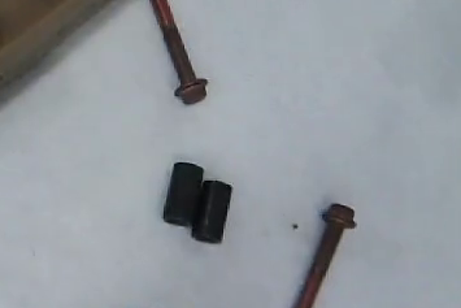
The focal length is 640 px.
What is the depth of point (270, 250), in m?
0.374
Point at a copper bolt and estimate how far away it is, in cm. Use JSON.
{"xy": [338, 218], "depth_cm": 37.3}
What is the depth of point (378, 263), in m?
0.392
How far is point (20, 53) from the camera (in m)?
0.314
